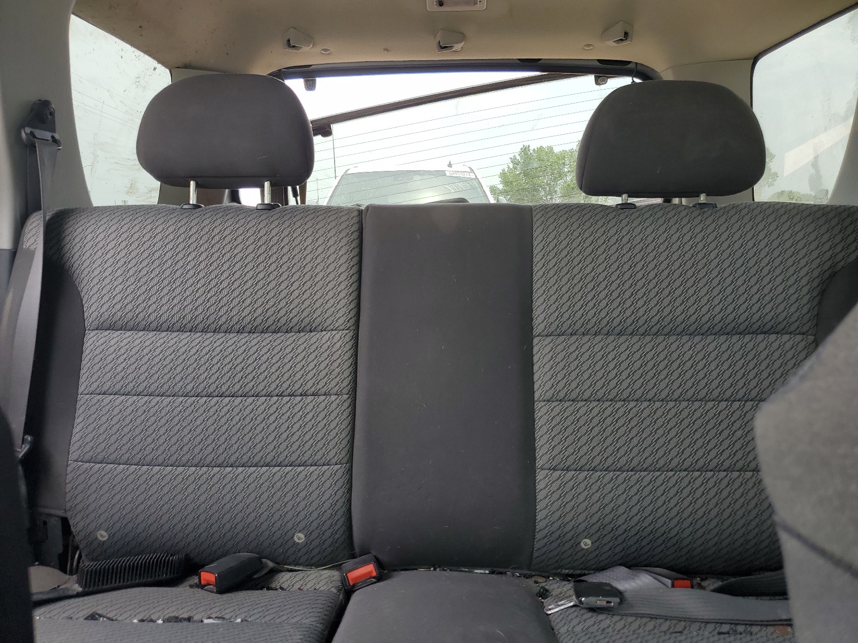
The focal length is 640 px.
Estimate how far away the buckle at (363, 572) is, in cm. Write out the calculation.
Opposite edges: (343, 583), (380, 569)
Actual span ≈ 5.5 cm
Span in the image = √((380 − 343)² + (583 − 569)²) = 40 px
Depth = focal length × actual span ÷ span in the image = 640 × 5.5 ÷ 40 = 88.0 cm
